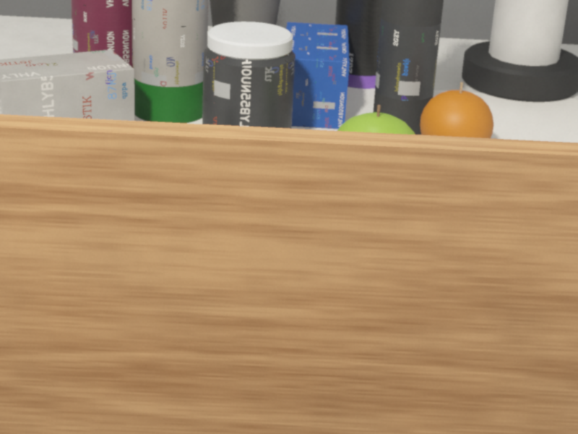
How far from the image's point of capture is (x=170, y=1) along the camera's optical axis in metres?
1.09

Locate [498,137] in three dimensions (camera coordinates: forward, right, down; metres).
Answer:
(1.154, 0.216, -0.082)

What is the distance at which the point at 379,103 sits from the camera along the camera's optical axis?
1.14 metres

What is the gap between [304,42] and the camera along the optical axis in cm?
117.7

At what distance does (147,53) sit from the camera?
111.3cm

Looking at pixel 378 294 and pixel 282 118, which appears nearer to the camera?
pixel 378 294

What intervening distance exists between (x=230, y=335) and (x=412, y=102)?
0.54 m

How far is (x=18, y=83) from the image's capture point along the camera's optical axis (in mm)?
1013

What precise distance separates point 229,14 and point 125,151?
2.222 feet

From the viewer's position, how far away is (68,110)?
3.429 feet

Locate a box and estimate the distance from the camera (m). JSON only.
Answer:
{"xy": [319, 74], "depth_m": 1.127}

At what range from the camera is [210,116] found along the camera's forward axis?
103.6 centimetres

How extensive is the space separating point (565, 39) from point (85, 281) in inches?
46.05

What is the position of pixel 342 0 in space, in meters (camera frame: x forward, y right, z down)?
(1.250, 0.060, -0.241)

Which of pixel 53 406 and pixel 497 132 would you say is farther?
pixel 497 132

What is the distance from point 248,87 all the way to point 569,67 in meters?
0.45

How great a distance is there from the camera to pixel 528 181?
1.981 ft

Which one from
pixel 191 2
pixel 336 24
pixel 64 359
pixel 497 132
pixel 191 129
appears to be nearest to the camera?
pixel 191 129
